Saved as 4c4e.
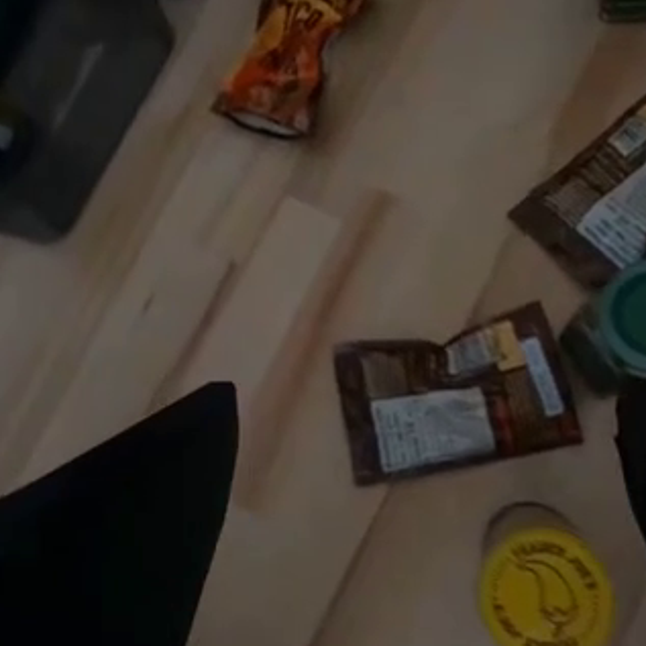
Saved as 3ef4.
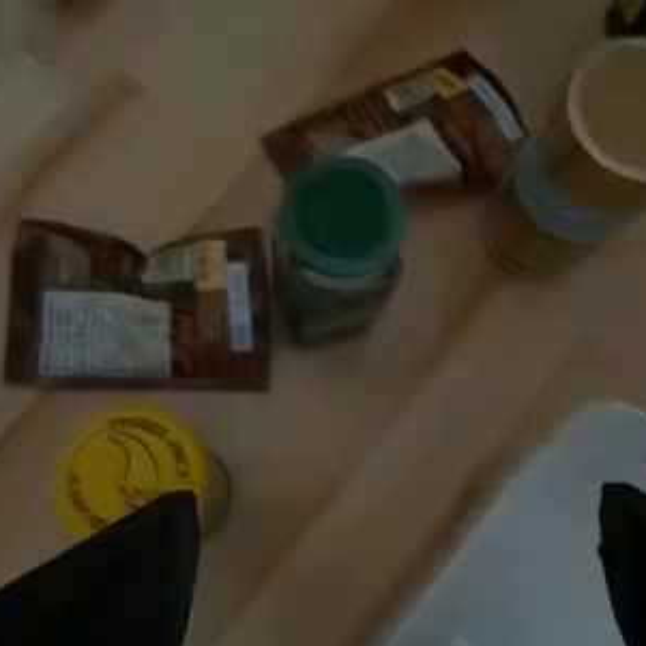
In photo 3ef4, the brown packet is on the left.
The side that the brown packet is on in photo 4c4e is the right.
